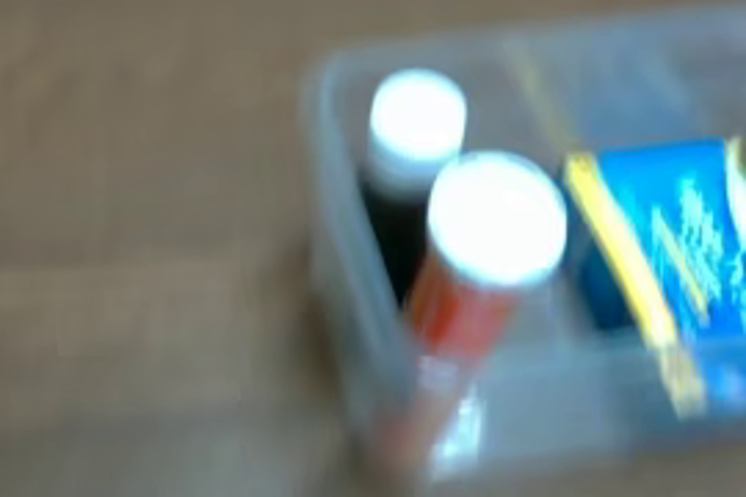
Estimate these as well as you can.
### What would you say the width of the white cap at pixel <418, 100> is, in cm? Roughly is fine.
3

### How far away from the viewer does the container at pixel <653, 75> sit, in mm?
346

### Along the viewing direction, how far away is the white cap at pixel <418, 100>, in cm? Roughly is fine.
27

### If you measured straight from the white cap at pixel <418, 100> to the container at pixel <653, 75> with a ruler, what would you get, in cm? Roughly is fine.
13

